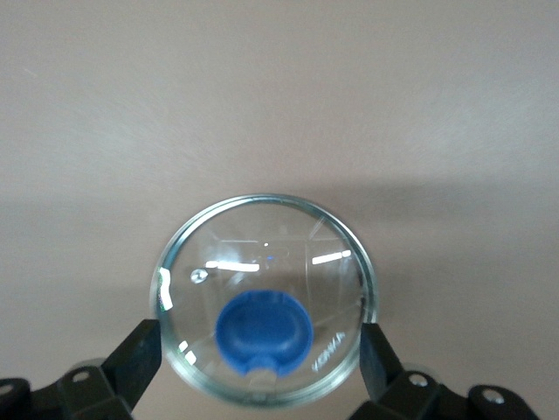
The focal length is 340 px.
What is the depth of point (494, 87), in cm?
25.1
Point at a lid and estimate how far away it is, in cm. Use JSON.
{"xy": [265, 283], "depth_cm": 26.4}
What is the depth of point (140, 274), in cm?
26.1
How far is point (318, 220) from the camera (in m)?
0.258
